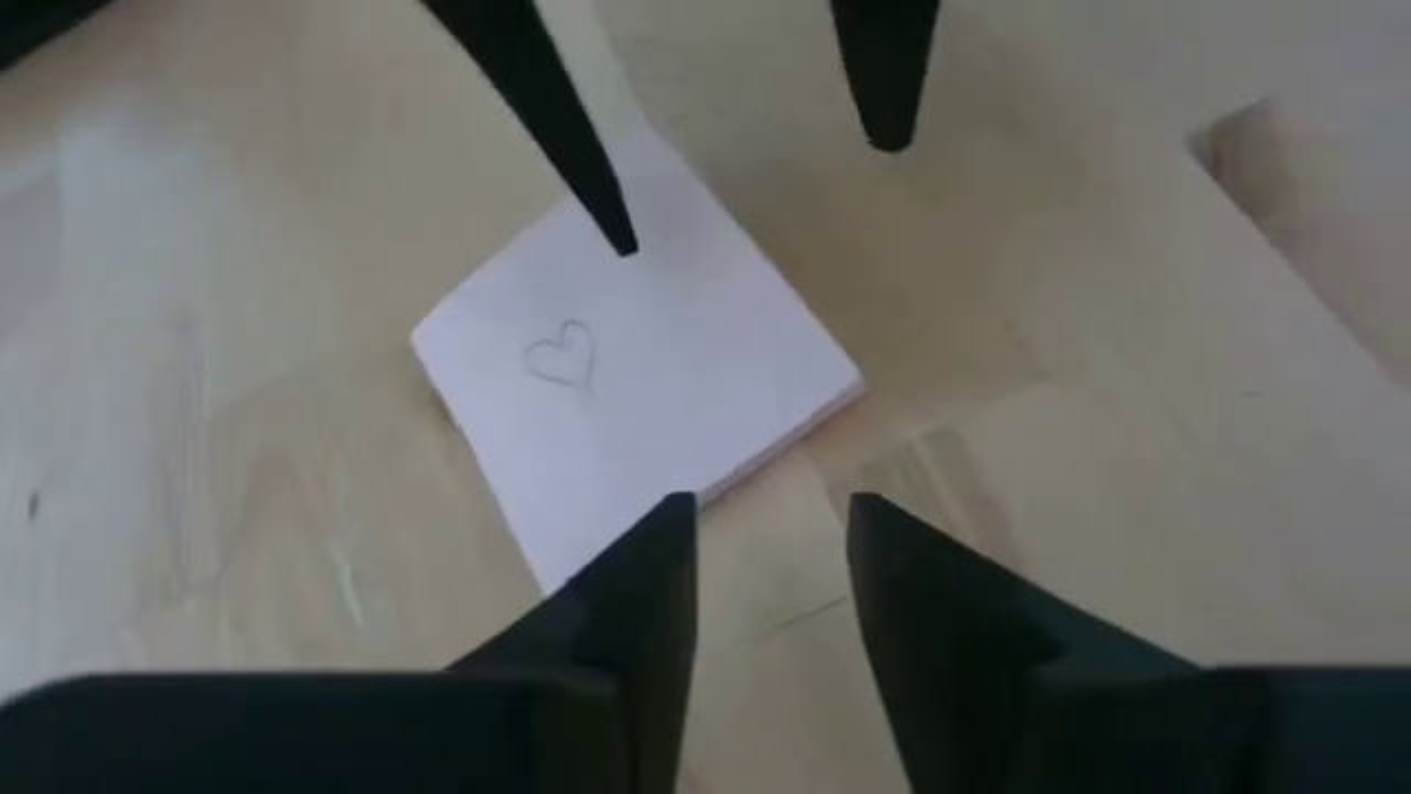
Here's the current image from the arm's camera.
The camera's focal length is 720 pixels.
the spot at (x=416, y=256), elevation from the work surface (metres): 0.000
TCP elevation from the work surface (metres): 0.027
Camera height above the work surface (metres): 0.136
